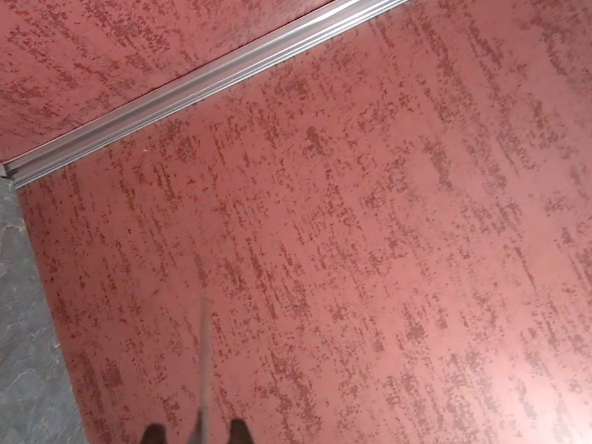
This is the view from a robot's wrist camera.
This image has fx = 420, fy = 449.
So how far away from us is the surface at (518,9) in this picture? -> Approximately 25.5 inches
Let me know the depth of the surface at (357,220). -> Approximately 24.9 inches
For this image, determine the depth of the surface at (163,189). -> Approximately 24.4 inches
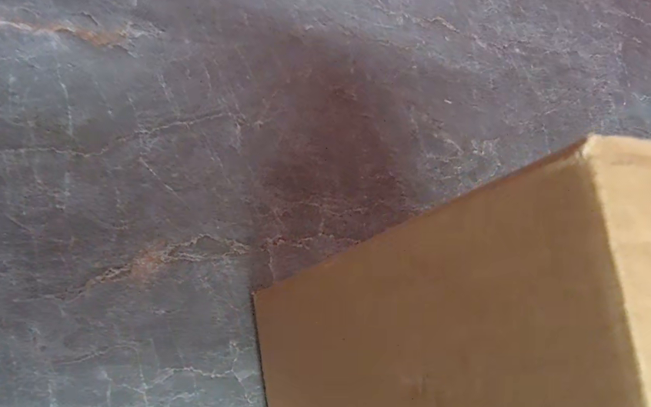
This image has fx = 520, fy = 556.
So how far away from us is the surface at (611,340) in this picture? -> Approximately 4.5 inches
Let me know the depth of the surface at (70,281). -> Approximately 8.0 inches
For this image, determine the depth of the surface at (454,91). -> Approximately 14.9 inches
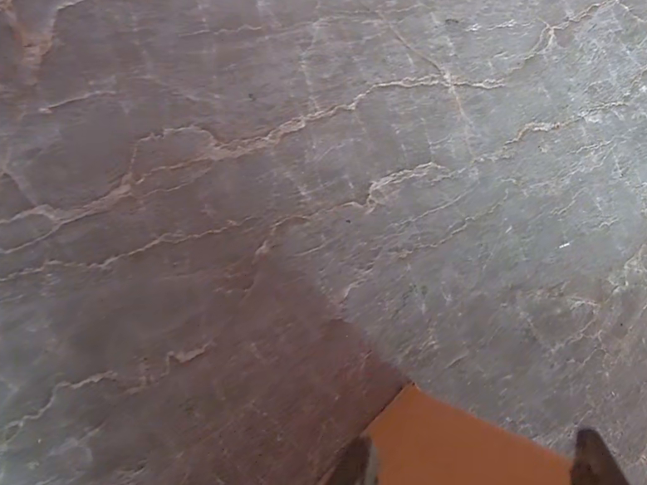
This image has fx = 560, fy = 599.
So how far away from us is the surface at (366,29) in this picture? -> Approximately 10.2 inches
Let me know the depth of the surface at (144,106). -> Approximately 9.6 inches
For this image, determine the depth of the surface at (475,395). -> Approximately 10.1 inches
